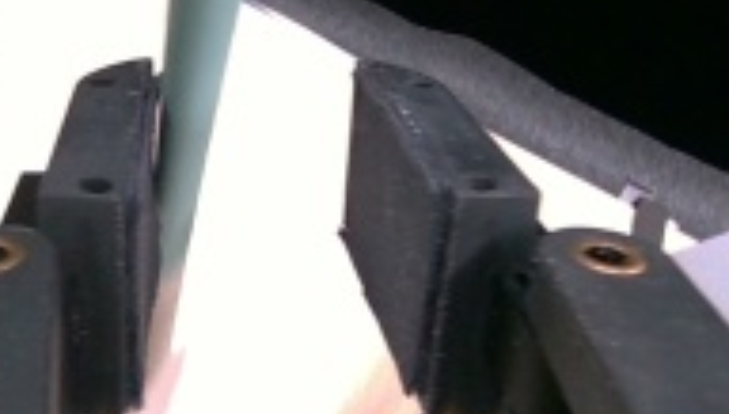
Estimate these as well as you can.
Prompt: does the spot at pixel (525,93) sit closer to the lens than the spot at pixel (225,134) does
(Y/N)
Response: N

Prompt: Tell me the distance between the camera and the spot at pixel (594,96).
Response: approx. 1.31 m

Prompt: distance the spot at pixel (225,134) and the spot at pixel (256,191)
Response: approx. 0.05 m

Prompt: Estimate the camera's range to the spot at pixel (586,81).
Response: approx. 1.29 m

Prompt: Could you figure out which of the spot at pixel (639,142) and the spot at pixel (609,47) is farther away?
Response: the spot at pixel (639,142)

